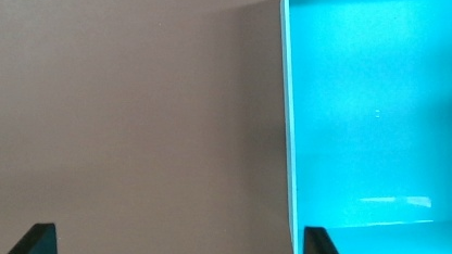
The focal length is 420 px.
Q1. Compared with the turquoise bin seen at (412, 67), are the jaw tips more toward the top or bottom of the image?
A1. bottom

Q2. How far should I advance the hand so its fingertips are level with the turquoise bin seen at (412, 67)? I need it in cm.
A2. 33.9 cm

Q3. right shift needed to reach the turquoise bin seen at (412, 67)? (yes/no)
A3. yes

